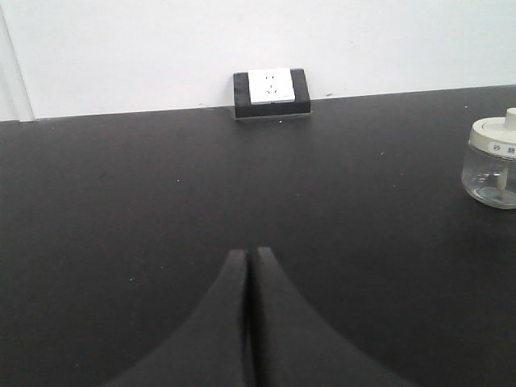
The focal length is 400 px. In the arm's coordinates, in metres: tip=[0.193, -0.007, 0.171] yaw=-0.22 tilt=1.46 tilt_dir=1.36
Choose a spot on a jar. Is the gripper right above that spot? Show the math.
Jar: at (489, 161)
Where the gripper would land: below the picture
Gap right in the picture: about 0.241 m
Gap up in the picture: about 0.265 m
Picture right, in the arm's axes = (cos(yaw), sin(yaw)) = (cos(-0.22), sin(-0.22)) = (0.976, -0.218)
Picture up, in the arm's axes = (-sin(yaw), cos(yaw)) = (0.218, 0.976)
Move = gap right * picture right + gap up * picture up = 0.241 * (0.976, -0.218) + 0.265 * (0.218, 0.976) = (0.293, 0.206) m
Target = tip + move = (0.193, -0.007) + (0.293, 0.206) = (0.486, 0.199) m
Length of the move = sqrt(0.293^2 + 0.206^2) = 0.358 m
Lined up (within 0.02 m)? 0.358 >= 0.02, so no
